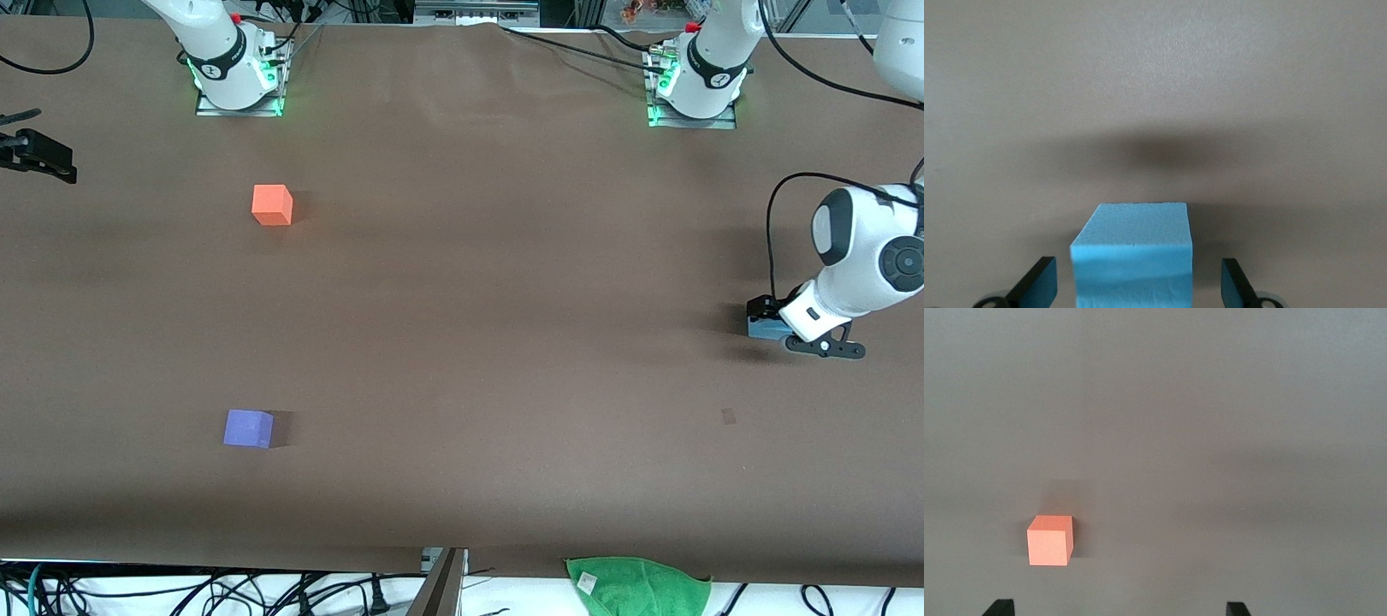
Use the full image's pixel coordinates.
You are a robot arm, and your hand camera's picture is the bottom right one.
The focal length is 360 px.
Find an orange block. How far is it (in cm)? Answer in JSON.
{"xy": [1049, 540], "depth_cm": 56.6}
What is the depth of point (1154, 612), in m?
0.686
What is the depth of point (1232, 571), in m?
0.662
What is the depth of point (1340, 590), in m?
0.682
